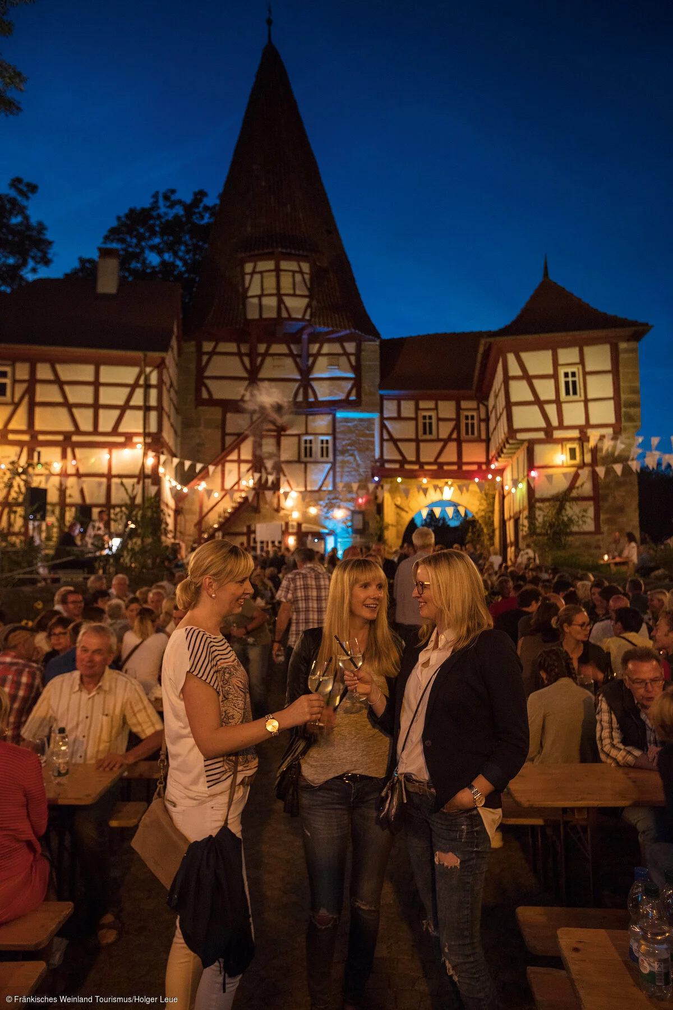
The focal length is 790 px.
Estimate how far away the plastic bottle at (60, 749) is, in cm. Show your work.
Edge pixels: (60, 726), (60, 778)
Actual size ≈ 26.8 cm
Apparent size = 778 − 726 = 52 px
Depth = focal length × actual size ÷ apparent size = 790 × 26.8 ÷ 52 = 407.2 cm
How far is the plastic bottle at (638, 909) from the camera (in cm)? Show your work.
Edge pixels: (640, 866), (633, 962)
Actual size ≈ 29.6 cm
Apparent size = √((640 − 633)² + (962 − 866)²) = 96 px
Depth = focal length × actual size ÷ apparent size = 790 × 29.6 ÷ 96 = 243.6 cm
